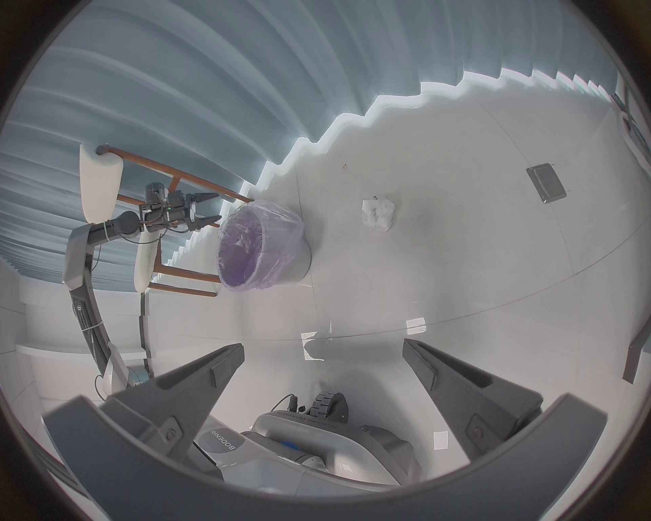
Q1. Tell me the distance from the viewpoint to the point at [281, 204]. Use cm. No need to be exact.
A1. 74 centimetres

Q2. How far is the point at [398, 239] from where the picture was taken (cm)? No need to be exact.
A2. 47 centimetres

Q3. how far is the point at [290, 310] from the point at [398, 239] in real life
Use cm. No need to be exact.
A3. 44 centimetres

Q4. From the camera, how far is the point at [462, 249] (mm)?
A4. 386 millimetres

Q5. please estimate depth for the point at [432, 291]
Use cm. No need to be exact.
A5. 41 centimetres

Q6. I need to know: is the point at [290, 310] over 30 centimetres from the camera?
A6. Yes

